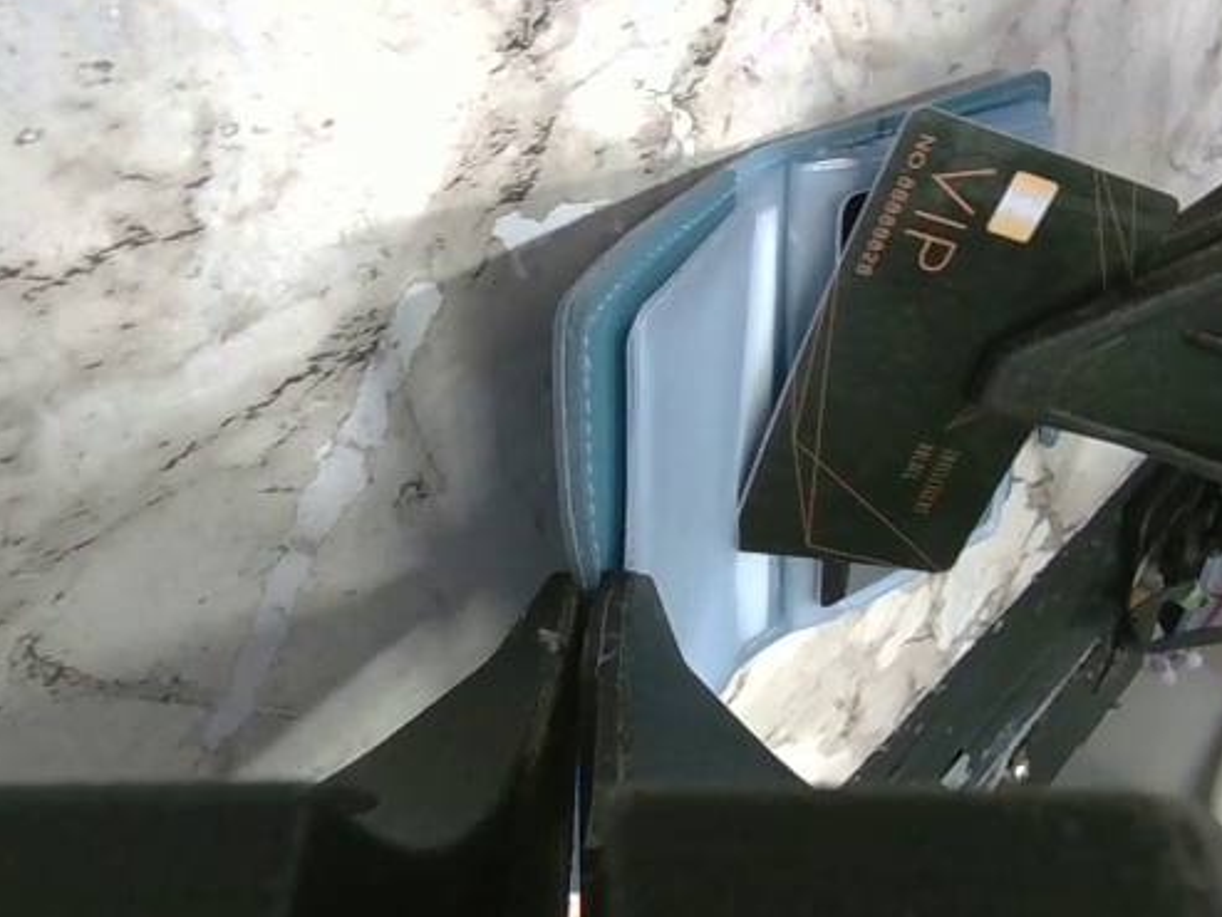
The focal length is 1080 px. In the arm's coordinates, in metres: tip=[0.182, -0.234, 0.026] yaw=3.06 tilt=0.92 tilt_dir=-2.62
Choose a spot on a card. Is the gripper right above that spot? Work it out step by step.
Card: at (1002, 231)
Going straight down, the gripper lands at: (502, 552)
Offset right in the image: about 0.082 m
Offset up in the image: about 0.041 m
Image right, in the arm's axes = (cos(yaw), sin(yaw)) = (cos(3.06), sin(3.06)) = (-0.997, 0.082)
Image up, in the arm's axes = (-sin(yaw), cos(yaw)) = (-0.082, -0.997)
Move = offset right * image right + offset up * image up = 0.082 * (-0.997, 0.082) + 0.041 * (-0.082, -0.997) = (-0.085, -0.034) m
Goal = tip + move = (0.182, -0.234) + (-0.085, -0.034) = (0.097, -0.268) m
Distance to move = sqrt((-0.085)^2 + (-0.034)^2) = 0.092 m
Lined up (within 0.02 m)? 0.092 >= 0.02, so no
